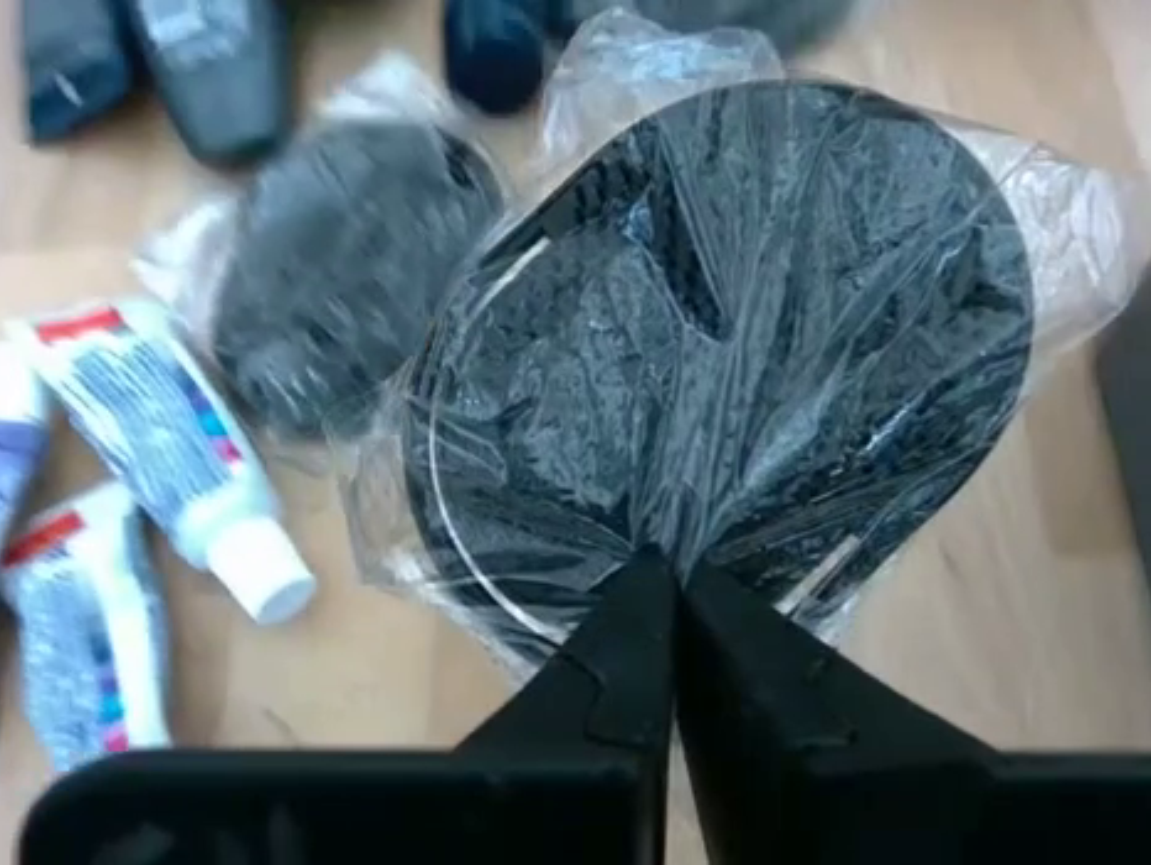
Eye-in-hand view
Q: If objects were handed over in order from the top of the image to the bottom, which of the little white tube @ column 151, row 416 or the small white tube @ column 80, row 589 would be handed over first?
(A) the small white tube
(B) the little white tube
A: B
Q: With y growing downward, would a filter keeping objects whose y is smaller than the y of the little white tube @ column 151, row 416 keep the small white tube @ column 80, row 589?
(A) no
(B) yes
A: A
